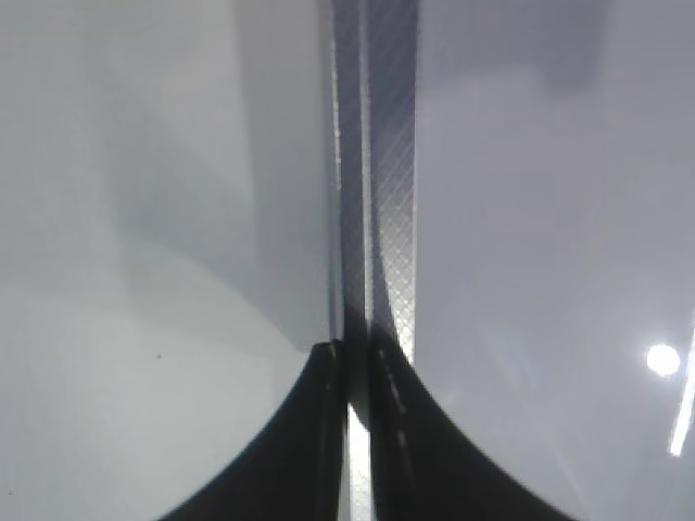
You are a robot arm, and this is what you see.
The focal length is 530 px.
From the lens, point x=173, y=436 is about 14.7 centimeters away.
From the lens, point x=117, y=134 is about 11.6 centimeters away.
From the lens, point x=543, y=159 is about 11.1 centimeters away.
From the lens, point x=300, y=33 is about 11.3 centimeters away.
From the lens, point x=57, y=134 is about 11.4 centimeters away.
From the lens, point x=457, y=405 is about 13.2 centimeters away.
